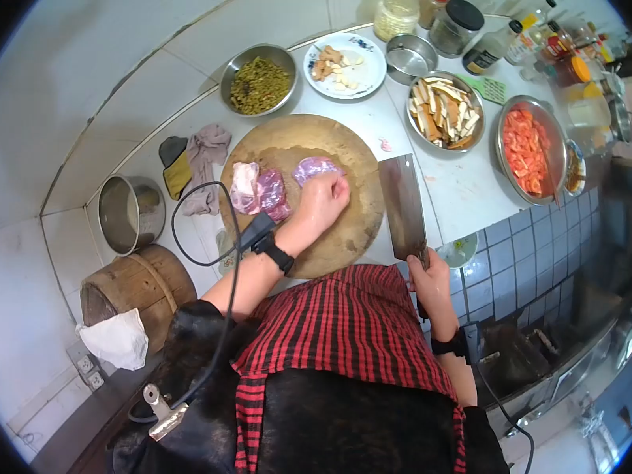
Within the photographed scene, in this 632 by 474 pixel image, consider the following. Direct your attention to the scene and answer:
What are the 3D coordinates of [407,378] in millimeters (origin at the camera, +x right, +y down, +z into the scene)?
(85, 133, 189)

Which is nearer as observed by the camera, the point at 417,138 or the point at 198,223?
the point at 417,138

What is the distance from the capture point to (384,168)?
44.3 cm

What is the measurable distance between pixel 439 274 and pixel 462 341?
0.398ft

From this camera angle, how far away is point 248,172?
19.29 inches

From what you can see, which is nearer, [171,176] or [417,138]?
[417,138]

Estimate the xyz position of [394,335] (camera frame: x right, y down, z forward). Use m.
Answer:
(0.095, 0.121, 0.269)

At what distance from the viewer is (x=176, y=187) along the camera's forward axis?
1.933 feet

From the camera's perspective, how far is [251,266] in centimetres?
35.1

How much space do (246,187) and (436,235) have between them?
45.5cm

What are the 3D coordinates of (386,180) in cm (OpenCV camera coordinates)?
(13.7, -11.0, 44.8)

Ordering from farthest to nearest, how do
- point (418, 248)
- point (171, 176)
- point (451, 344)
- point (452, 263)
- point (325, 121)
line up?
1. point (452, 263)
2. point (171, 176)
3. point (325, 121)
4. point (418, 248)
5. point (451, 344)

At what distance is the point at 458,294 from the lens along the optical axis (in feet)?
4.535

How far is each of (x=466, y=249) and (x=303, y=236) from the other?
1.004 metres

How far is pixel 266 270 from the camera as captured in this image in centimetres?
35.5

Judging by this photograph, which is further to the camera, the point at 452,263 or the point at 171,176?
the point at 452,263

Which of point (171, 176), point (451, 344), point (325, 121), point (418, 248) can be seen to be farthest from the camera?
point (171, 176)

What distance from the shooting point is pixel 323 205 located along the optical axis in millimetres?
390

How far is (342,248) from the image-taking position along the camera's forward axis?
1.717 feet

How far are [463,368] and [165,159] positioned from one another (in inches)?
33.86

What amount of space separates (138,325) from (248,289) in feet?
1.096

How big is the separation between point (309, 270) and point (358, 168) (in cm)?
24.6

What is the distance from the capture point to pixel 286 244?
1.221 feet
